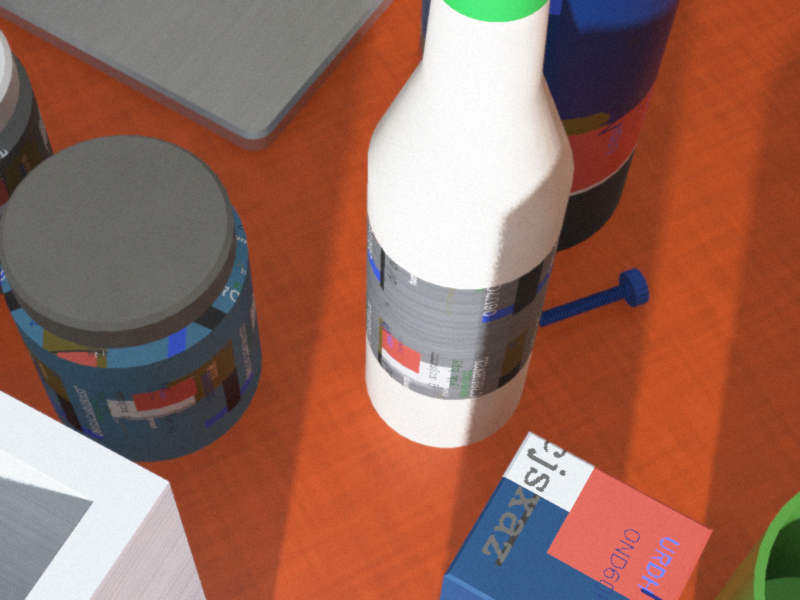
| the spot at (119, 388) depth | 43.5 cm |
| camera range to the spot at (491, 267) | 39.0 cm |
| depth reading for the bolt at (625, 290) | 52.4 cm |
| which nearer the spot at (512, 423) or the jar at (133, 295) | the jar at (133, 295) |
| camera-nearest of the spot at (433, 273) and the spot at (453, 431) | the spot at (433, 273) |
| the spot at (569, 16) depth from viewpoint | 42.0 cm |
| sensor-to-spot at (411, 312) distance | 42.1 cm |
